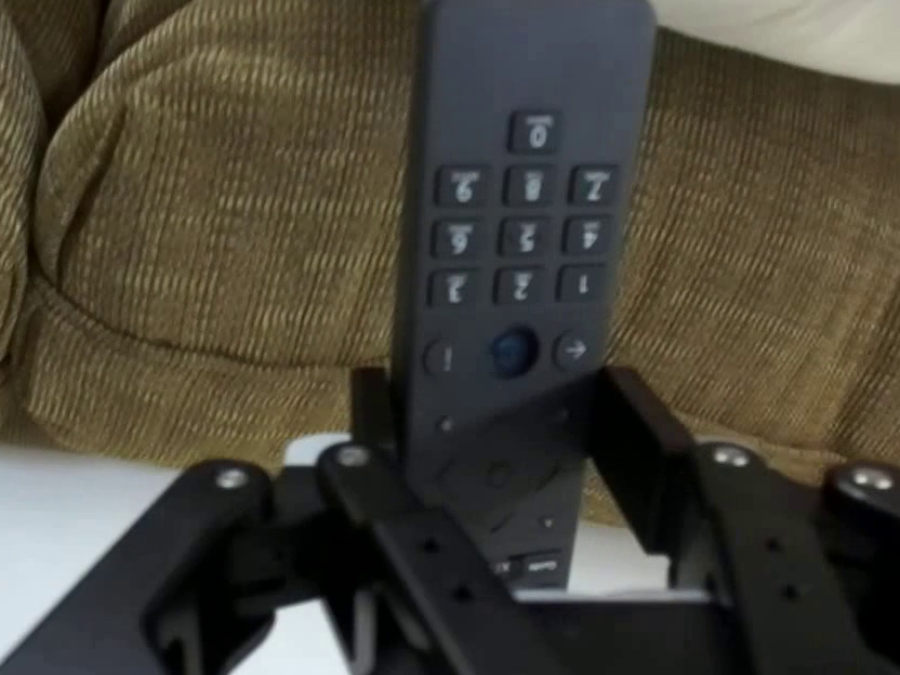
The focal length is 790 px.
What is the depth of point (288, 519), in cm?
11.6
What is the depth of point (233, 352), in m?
0.32
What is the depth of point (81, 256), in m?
0.30
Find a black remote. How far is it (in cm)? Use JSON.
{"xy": [532, 81], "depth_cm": 14.0}
